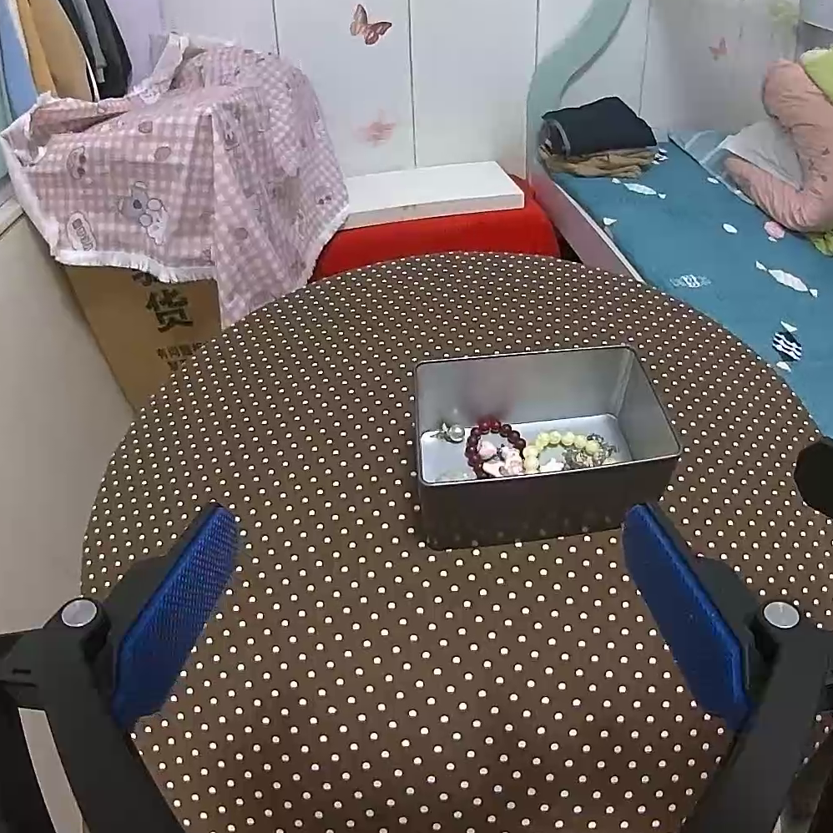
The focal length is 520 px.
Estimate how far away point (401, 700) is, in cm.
22.8
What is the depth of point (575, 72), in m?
1.45
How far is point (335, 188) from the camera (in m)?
1.38
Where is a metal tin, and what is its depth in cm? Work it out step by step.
Position in the image: (600, 389)
Edge pixels: (539, 352), (554, 537)
Span in the image = √((554 - 539)² + (537 - 352)²) = 186 px
Physical span ≈ 11.6 cm
Depth = focal length × physical span / span in the image = 520 × 11.6 / 186 = 32.4 cm
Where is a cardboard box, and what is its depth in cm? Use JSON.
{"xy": [150, 325], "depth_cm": 102.1}
